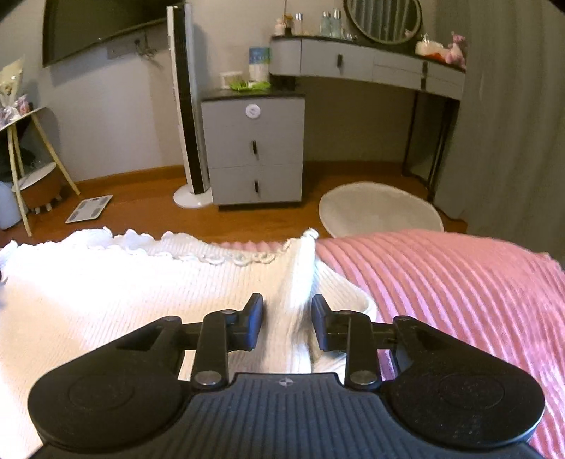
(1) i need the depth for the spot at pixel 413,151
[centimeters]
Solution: The depth is 138.7 centimeters.
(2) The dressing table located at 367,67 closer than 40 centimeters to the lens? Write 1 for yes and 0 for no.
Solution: 0
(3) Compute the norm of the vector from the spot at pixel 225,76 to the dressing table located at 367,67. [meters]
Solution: roughly 0.625 meters
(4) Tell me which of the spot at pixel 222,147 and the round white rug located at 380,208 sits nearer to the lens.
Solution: It looks like the spot at pixel 222,147 is nearer.
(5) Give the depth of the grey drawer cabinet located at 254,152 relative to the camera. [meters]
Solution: Approximately 0.992 meters.
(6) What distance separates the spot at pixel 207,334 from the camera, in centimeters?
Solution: That's 7.6 centimeters.
